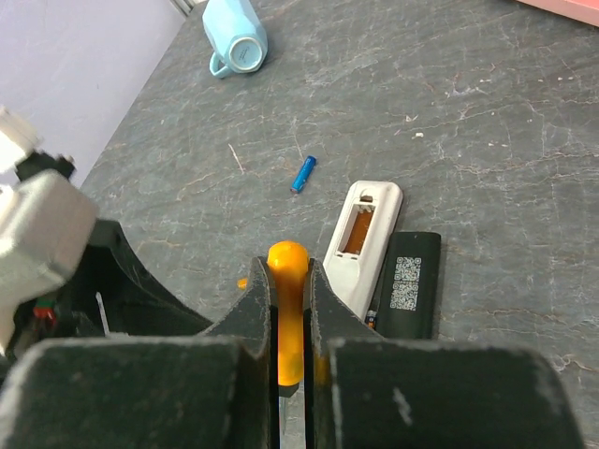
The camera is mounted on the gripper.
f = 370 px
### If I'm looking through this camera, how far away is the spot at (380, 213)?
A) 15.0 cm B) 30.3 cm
B)

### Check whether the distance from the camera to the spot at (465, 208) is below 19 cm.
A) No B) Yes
A)

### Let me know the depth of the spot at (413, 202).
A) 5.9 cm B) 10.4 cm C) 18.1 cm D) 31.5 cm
D)

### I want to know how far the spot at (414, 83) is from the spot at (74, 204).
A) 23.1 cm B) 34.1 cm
B)

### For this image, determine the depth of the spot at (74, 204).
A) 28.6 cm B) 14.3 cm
B)

